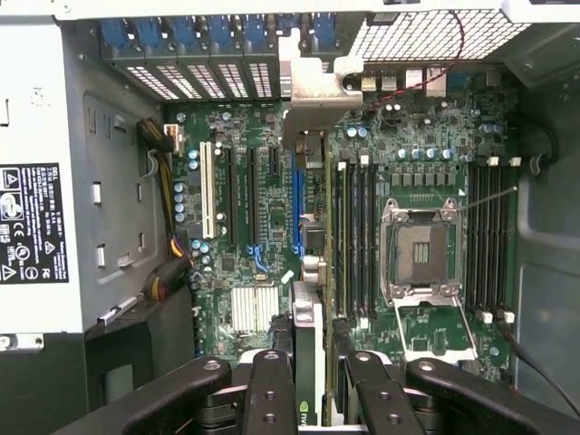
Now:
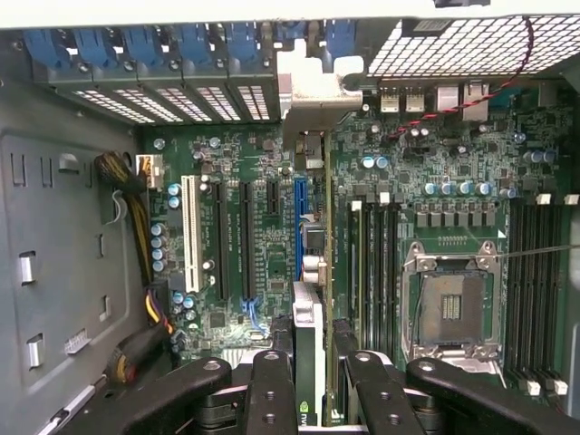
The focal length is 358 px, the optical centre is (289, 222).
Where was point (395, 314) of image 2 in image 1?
[375, 259]
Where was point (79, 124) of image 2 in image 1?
[126, 95]
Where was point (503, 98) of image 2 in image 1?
[460, 80]
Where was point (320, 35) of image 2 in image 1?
[309, 25]
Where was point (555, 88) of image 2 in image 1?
[499, 71]
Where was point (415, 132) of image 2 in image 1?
[389, 107]
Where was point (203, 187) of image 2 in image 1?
[217, 152]
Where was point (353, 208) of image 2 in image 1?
[339, 168]
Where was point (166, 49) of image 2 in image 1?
[198, 35]
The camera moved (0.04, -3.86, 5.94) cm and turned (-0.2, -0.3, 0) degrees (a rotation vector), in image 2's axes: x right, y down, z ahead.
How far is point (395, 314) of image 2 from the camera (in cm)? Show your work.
Same point in image 1: (375, 259)
Lens distortion: small
Without the rotation = (375, 259) rotated by (0.2, 0.3, 0) degrees = (377, 258)
Shift in y = 258 - 314 = -56 px
Pixels from centre = 258 - 222 = 36 px
Depth = (focal length * move down - pixels from centre * move ahead) / shift = (358 * (-3.86) - 36 * 5.94) / (-56) = (-1381.88 - 213.84) / (-56) = -1595.72 / (-56) = 28.5 cm
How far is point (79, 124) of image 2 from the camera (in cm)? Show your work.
Same point in image 1: (126, 95)
Lens distortion: small
Without the rotation = (126, 95) rotated by (0.2, 0.3, 0) degrees = (128, 94)
Shift in x = 128 - 79 = 49 px
Pixels from centre = 128 - 289 = -161 px
Depth = (focal length * move right - pixels from centre * move ahead) / shift = (358 * 0.04 - (-161) * 5.94) / 49 = (14.32 - (-956.34)) / 49 = 970.66 / 49 = 19.8 cm
